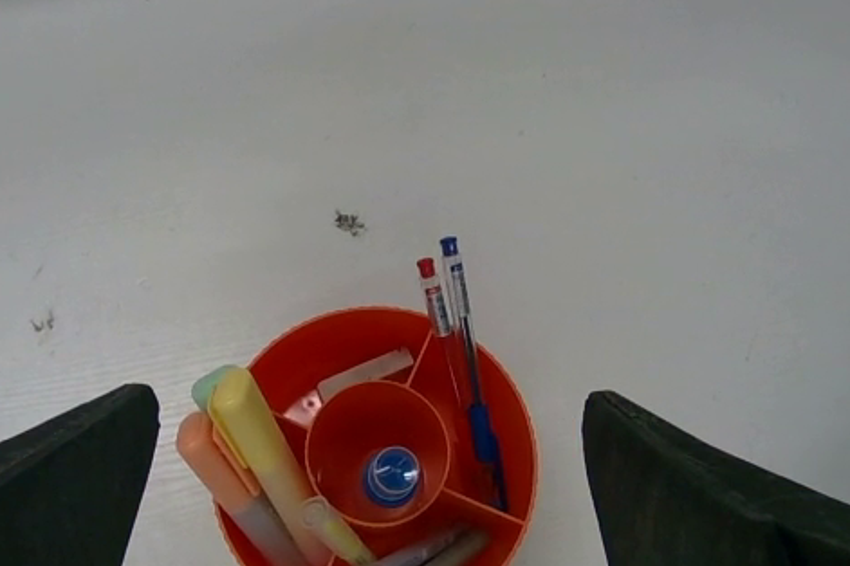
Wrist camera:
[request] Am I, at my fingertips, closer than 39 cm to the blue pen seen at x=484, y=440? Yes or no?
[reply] yes
